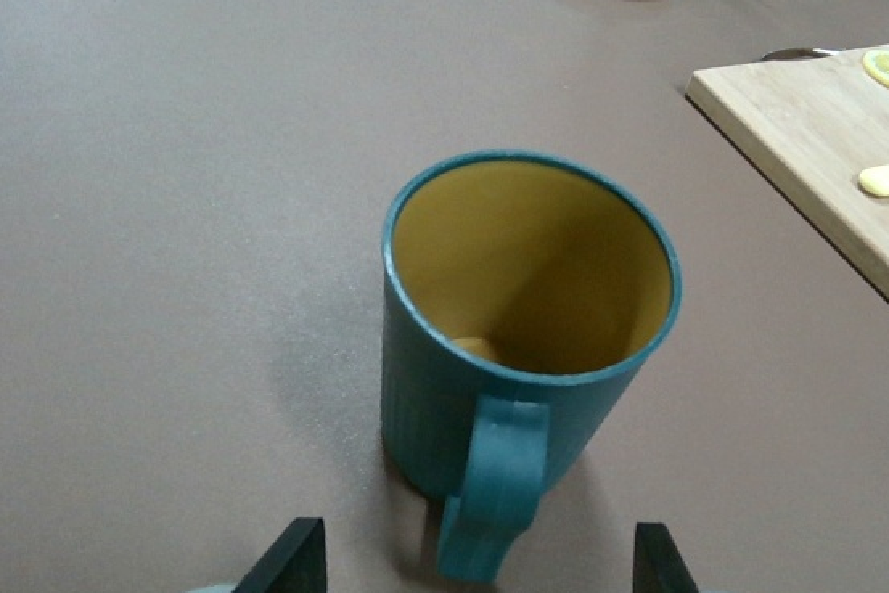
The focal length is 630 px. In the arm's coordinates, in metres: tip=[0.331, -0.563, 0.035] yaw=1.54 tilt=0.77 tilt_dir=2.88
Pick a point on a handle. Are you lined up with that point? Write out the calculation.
Handle: at (491, 513)
Spot straight below the gripper: (480, 563)
Gap right in the image ≈ -0.003 m
Gap up in the image ≈ 0.002 m
Image right, in the arm's axes = (cos(yaw), sin(yaw)) = (cos(1.54), sin(1.54)) = (0.031, 1.000)
Image up, in the arm's axes = (-sin(yaw), cos(yaw)) = (-1.000, 0.031)
Move = gap right × image right + gap up × image up = -0.003 × (0.031, 1.000) + 0.002 × (-1.000, 0.031) = (-0.002, -0.003) m
Target = tip + move = (0.331, -0.563) + (-0.002, -0.003) = (0.329, -0.566) m
Distance to move = √((-0.002)² + (-0.003)²) = 0.004 m
Lined up (within 0.02 m)? 0.004 < 0.02, so yes
